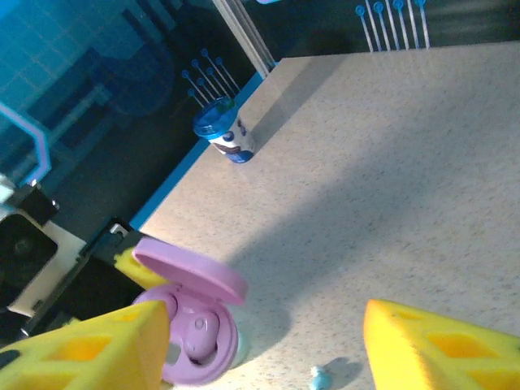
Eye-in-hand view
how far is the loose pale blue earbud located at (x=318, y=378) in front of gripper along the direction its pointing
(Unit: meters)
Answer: Counting only the direction the gripper points, the loose pale blue earbud located at (x=318, y=378) is ahead of the jaw tips by 0.141 meters.
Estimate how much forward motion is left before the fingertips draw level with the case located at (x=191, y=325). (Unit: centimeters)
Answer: In the pointing direction, the distance still to close between the jaws and the case located at (x=191, y=325) is 3.8 centimeters.
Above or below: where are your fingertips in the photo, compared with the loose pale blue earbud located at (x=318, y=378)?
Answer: The fingertips appear above the loose pale blue earbud located at (x=318, y=378) in the photo.
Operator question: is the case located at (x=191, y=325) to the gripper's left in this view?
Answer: yes
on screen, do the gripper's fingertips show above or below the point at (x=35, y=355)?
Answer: In the image, the gripper's fingertips are above the point at (x=35, y=355).
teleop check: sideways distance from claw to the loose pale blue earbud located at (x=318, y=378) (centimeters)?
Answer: Relative to the jaws, the side-to-side position of the loose pale blue earbud located at (x=318, y=378) is 5.7 centimeters to the right.
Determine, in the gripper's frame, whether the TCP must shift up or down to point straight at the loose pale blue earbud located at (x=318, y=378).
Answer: In the gripper's own frame, pointing straight at the loose pale blue earbud located at (x=318, y=378) requires the gripper to move down.
